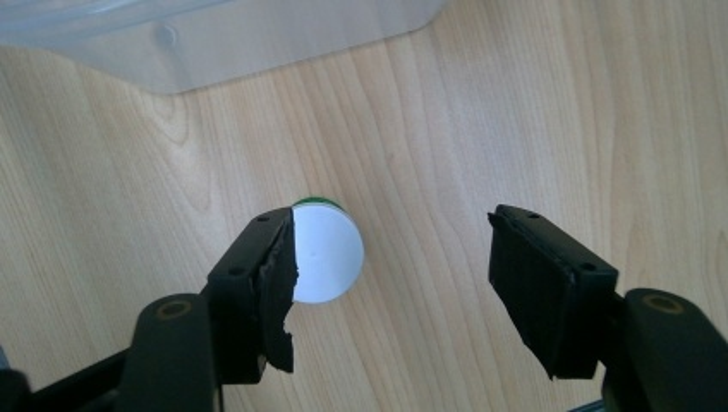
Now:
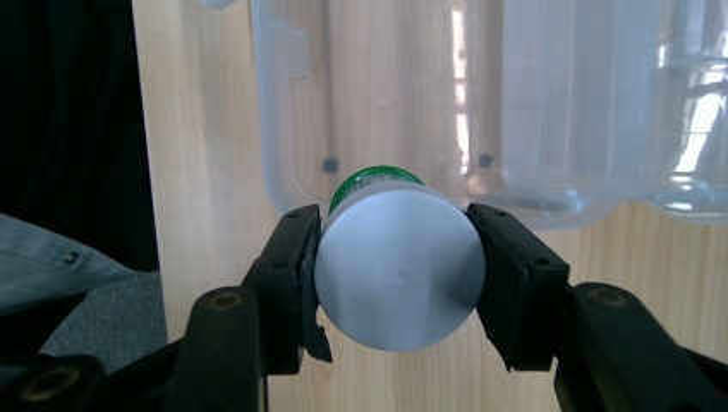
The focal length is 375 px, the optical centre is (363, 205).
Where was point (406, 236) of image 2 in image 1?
moved
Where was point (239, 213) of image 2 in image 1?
[51, 136]
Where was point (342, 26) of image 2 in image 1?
out of view
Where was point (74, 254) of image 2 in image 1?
out of view
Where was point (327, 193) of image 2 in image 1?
[172, 77]
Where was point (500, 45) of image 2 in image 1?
out of view
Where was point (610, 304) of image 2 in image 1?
on the gripper
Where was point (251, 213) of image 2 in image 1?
[69, 132]
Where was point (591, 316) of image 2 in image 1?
on the gripper
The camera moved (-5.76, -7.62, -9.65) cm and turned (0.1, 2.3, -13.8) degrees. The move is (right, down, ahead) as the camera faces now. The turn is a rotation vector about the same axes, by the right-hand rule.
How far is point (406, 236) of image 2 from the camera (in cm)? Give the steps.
Same point in image 1: it moved, so can't triangulate
Depth ≈ 8.3 cm
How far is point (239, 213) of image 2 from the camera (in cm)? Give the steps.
Same point in image 1: (51, 136)
Lens distortion: small
With the camera's turn undone = (51, 136) rotated by (-0.1, -2.3, 13.8) degrees = (52, 58)
Parallax in x = 52 - 239 = -187 px
Pixels from centre = 52 - 363 = -311 px
Depth = (focal length * move right - pixels from centre * move ahead) / parallax = (375 * (-5.76) - (-311) * (-9.65)) / (-187) = (-2160 - 3001.15) / (-187) = -5161.15 / (-187) = 27.6 cm
